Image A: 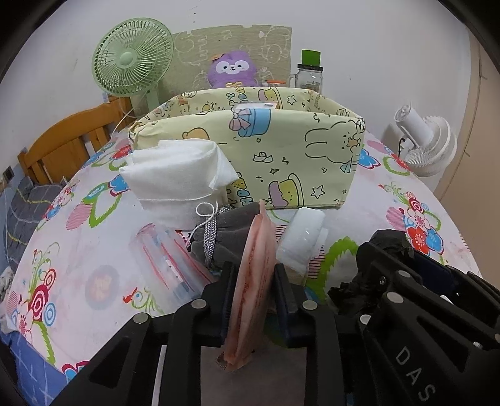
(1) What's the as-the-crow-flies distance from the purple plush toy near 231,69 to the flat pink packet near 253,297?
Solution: 54.3 cm.
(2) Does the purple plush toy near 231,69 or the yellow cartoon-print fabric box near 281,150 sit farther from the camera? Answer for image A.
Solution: The purple plush toy.
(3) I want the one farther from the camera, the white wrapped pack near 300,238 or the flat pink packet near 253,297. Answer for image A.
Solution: The white wrapped pack.
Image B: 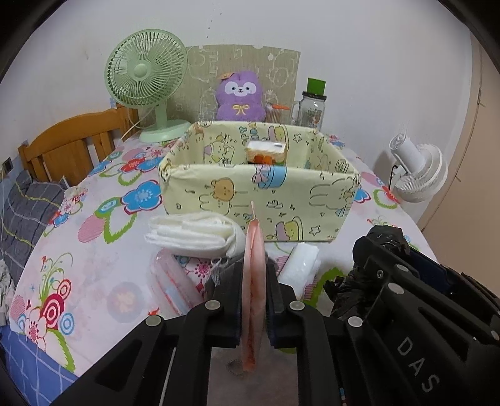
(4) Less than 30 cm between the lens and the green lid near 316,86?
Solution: Nope.
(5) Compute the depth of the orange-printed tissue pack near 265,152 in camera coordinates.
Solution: 24.1 cm.
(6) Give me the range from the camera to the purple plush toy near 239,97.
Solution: 45.5 cm.
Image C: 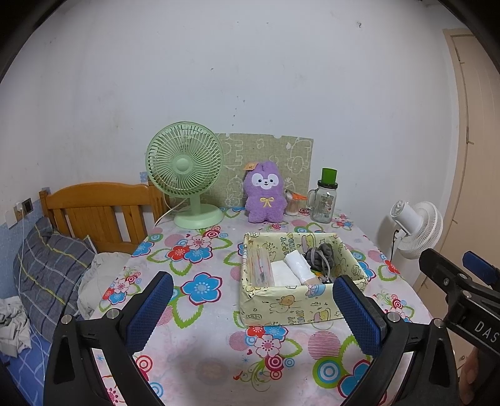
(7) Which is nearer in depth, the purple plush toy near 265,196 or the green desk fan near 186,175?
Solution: The green desk fan.
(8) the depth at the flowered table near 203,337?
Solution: 25.8 cm.
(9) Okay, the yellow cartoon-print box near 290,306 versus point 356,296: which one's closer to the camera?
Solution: Point 356,296.
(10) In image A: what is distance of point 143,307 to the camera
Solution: 12.1 cm.
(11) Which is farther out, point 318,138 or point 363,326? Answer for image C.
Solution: Point 318,138.
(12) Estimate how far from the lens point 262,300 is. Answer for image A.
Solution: 9.3 cm.
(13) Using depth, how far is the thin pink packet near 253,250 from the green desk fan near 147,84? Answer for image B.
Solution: 45.9 cm.
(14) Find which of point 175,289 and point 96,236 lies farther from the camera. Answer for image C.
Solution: Point 96,236.
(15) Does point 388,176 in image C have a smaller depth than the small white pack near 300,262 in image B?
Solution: Nope.
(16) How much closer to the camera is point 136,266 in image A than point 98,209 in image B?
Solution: 10.1 cm.
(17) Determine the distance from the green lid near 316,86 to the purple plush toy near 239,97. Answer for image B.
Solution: 21.7 cm.
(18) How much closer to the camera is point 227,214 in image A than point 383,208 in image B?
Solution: 16.8 cm.
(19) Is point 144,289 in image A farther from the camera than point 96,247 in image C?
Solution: Nope.
